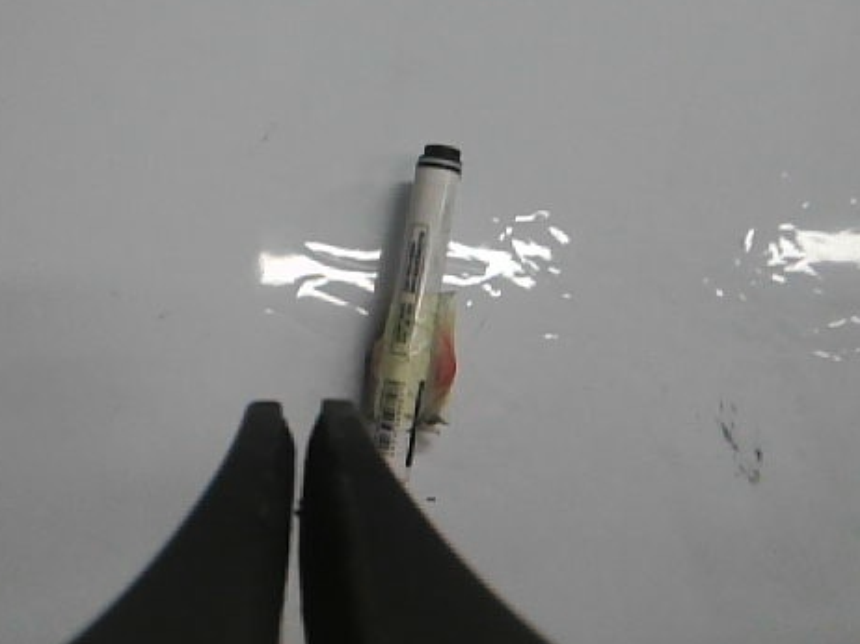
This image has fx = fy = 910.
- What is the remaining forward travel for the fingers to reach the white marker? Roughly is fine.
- 0.16 metres
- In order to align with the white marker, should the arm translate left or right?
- right
